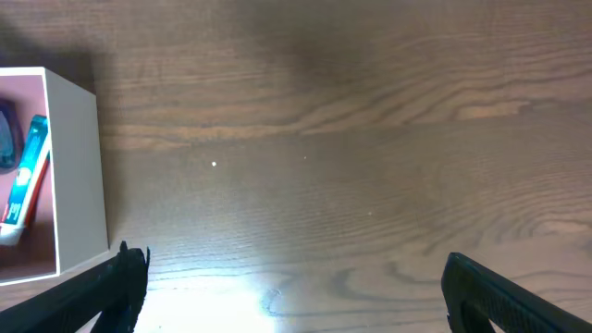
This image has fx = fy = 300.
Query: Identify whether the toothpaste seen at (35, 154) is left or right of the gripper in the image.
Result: left
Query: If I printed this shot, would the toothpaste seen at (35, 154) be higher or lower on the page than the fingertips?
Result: higher
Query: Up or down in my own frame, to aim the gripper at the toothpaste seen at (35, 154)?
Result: down
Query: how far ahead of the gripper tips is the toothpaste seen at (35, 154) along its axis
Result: 0.228 m
